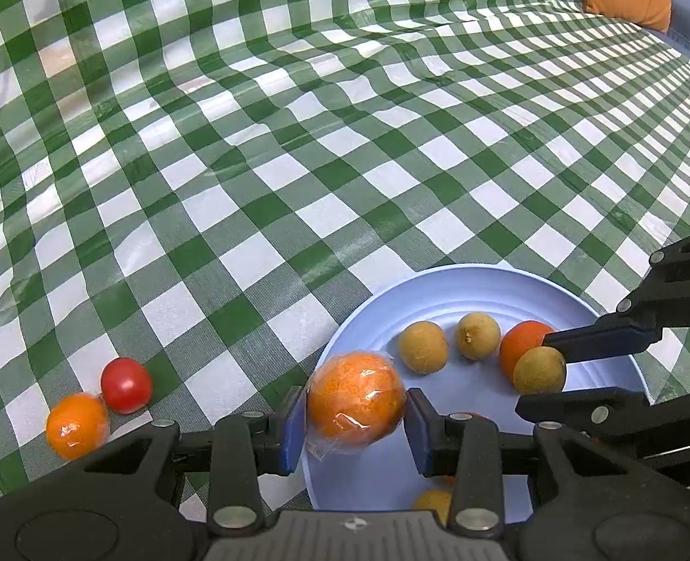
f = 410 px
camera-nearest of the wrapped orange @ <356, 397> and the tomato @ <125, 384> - The wrapped orange
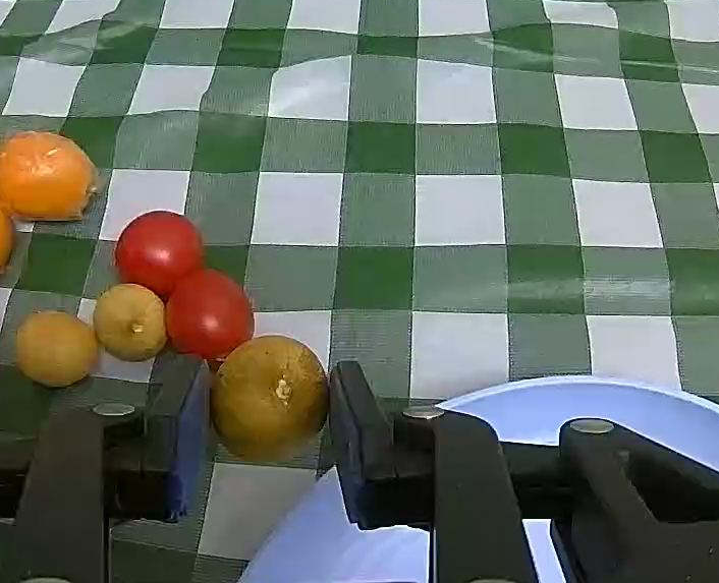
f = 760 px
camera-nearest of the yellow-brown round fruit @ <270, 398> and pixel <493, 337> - The yellow-brown round fruit @ <270, 398>
